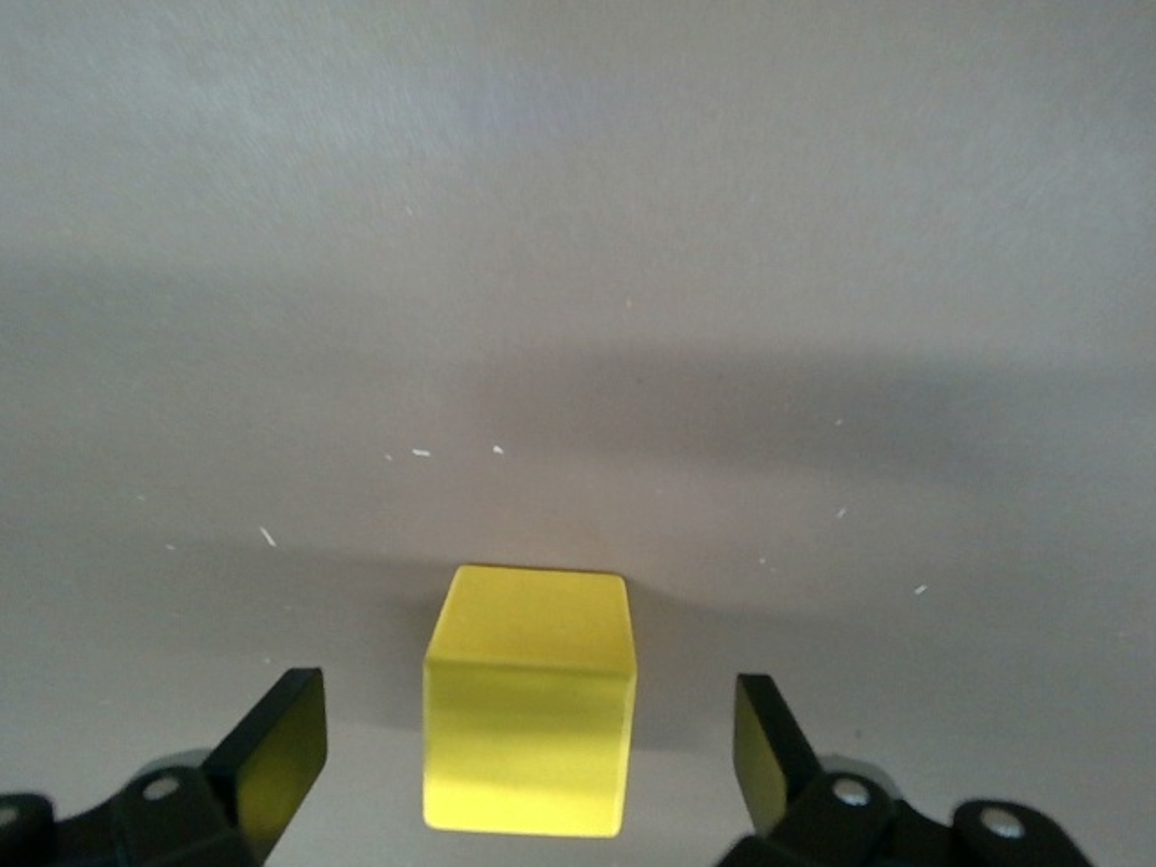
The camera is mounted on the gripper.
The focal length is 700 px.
Estimate how far from the lens the block at (530, 705) is. Answer in a sentence.
Answer: The depth is 16.4 centimetres.
Can I get the width of the block at (530, 705)? Answer in a sentence.
Answer: I'd say 5.0 centimetres.
